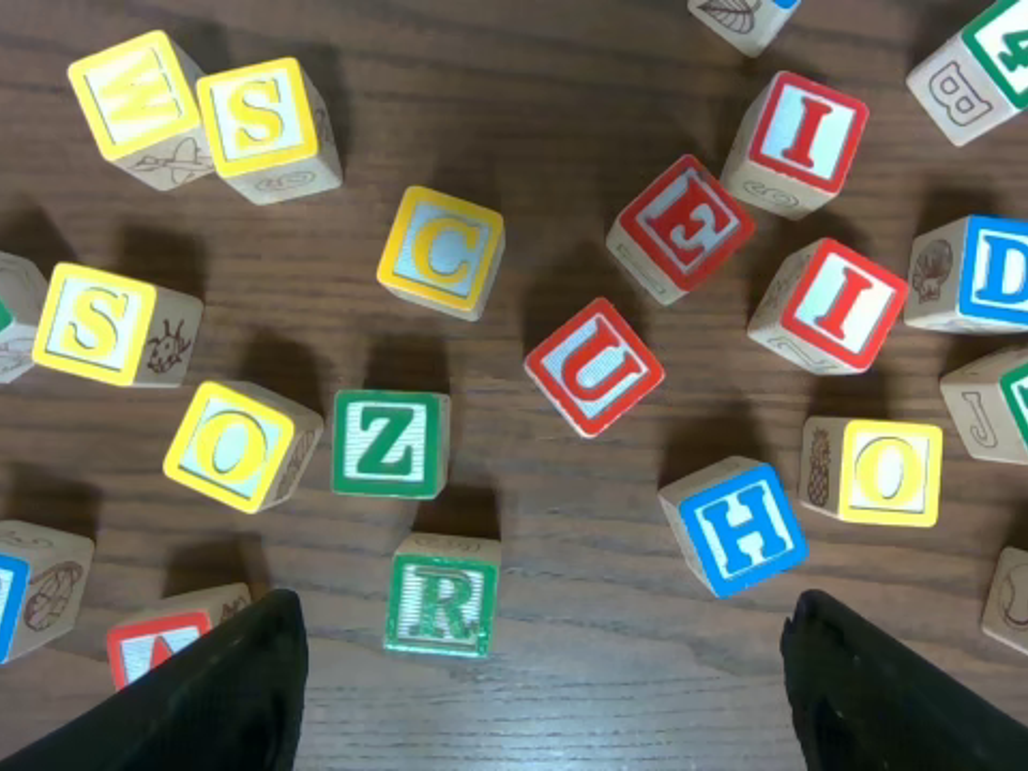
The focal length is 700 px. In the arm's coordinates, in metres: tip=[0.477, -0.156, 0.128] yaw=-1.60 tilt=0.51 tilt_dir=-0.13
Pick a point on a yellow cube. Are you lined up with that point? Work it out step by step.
Yellow cube: at (446, 238)
Spot straight below the gripper: (514, 512)
Error right in the image ≈ -0.020 m
Error up in the image ≈ 0.081 m
Image right, in the arm's axes = (cos(yaw), sin(yaw)) = (cos(-1.60), sin(-1.60)) = (-0.029, -1.000)
Image up, in the arm's axes = (-sin(yaw), cos(yaw)) = (1.000, -0.029)
Move = error right × image right + error up × image up = -0.020 × (-0.029, -1.000) + 0.081 × (1.000, -0.029) = (0.082, 0.018) m
Target = tip + move = (0.477, -0.156) + (0.082, 0.018) = (0.559, -0.138) m
Length of the move = √(0.082² + 0.018²) = 0.084 m
Lined up (within 0.02 m)? 0.084 ≥ 0.02, so no
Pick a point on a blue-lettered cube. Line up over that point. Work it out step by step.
Blue-lettered cube: at (986, 260)
Spot straight below the gripper: (514, 512)
Error right in the image ≈ 0.137 m
Error up in the image ≈ 0.078 m
Image right, in the arm's axes = (cos(yaw), sin(yaw)) = (cos(-1.60), sin(-1.60)) = (-0.029, -1.000)
Image up, in the arm's axes = (-sin(yaw), cos(yaw)) = (1.000, -0.029)
Move = error right × image right + error up × image up = 0.137 × (-0.029, -1.000) + 0.078 × (1.000, -0.029) = (0.074, -0.139) m
Target = tip + move = (0.477, -0.156) + (0.074, -0.139) = (0.551, -0.295) m
Length of the move = √(0.074² + (-0.139)²) = 0.157 m
Lined up before the move (within 0.02 m)? 0.157 ≥ 0.02, so no
